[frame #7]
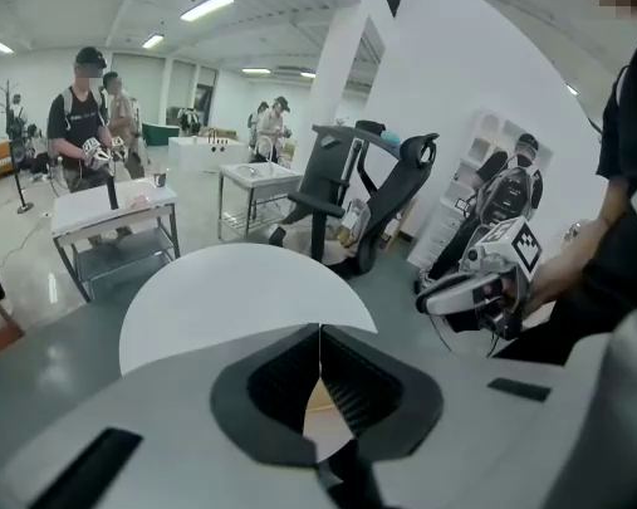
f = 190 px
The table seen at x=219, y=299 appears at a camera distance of 37.1cm.
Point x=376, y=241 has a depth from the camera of 97.5cm.
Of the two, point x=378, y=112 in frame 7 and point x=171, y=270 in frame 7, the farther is point x=378, y=112 in frame 7.
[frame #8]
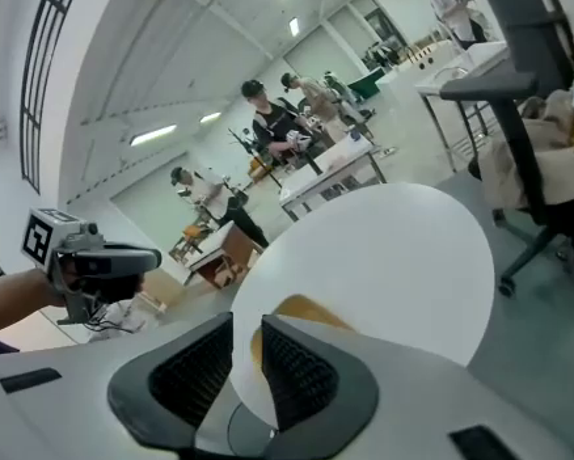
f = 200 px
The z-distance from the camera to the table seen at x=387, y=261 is 31.1cm.
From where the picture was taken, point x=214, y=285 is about 210.7cm away.
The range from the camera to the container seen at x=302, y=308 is 29.8cm.
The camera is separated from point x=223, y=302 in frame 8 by 185.7cm.
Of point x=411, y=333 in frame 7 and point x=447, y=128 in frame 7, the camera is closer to point x=411, y=333 in frame 7.
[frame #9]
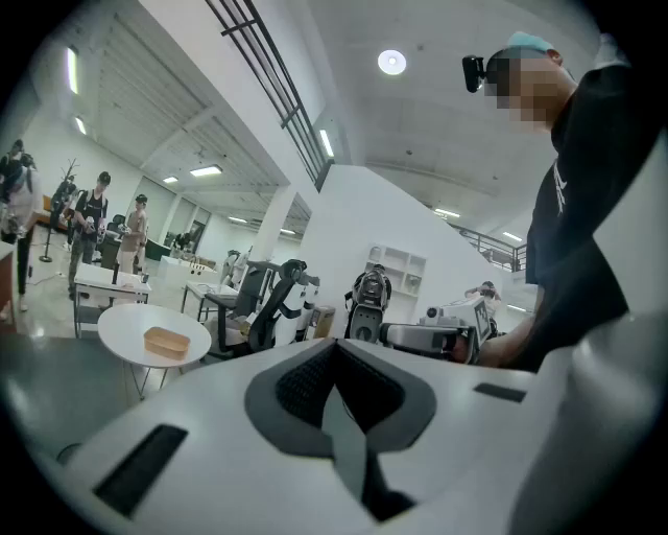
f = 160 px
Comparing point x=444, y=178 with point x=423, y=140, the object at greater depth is point x=444, y=178.
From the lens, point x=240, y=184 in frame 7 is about 144.4cm away.
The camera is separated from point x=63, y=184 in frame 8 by 150.8cm.
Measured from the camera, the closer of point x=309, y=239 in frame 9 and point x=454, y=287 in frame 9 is point x=454, y=287 in frame 9.
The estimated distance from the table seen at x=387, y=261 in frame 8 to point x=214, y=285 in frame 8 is 212.2cm.
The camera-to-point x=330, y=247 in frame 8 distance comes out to 42.9cm.
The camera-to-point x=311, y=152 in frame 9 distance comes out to 288.5cm.
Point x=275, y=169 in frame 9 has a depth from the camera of 208.4cm.
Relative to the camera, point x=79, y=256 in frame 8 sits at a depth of 16.0cm.
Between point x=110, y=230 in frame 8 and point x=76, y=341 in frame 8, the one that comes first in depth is point x=76, y=341 in frame 8.
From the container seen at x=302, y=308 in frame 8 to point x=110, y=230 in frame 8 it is 423.6cm.
